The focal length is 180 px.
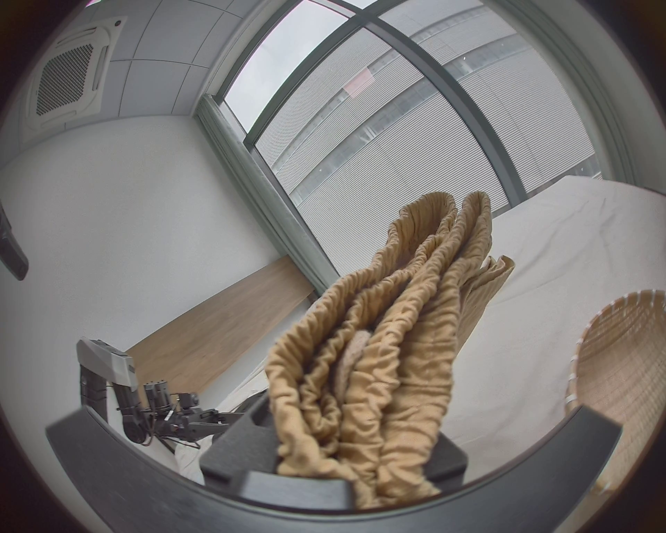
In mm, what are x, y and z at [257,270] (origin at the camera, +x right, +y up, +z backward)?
(-546, -25, -1265)

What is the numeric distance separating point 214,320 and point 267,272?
0.533m

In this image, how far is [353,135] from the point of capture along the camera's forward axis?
104.8 centimetres

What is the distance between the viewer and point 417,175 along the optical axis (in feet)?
3.200

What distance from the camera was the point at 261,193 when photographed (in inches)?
53.32

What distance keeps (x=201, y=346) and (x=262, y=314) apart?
1.413 feet

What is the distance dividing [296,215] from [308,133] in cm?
66.4

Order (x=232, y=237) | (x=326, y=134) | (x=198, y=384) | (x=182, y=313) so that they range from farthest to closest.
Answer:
(x=232, y=237) → (x=326, y=134) → (x=182, y=313) → (x=198, y=384)

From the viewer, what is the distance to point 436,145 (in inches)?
33.52

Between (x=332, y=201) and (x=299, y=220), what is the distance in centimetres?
33.2

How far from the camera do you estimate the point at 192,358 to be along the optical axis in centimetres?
72.6

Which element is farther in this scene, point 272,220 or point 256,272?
point 272,220

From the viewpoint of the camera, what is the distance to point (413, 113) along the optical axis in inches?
32.53

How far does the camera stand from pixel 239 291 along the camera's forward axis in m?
1.100

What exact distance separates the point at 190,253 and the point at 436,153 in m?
1.690

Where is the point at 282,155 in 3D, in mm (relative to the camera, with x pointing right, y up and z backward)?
(-421, 956, -1360)

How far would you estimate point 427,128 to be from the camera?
83.1 centimetres

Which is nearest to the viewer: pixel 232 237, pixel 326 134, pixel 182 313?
pixel 182 313

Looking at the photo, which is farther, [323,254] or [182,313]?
[323,254]

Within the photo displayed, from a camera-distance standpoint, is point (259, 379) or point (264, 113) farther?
point (264, 113)

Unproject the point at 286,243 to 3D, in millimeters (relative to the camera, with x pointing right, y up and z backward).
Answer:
(-378, 196, -1456)

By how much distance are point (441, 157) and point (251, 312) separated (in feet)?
5.012

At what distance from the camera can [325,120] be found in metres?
1.077
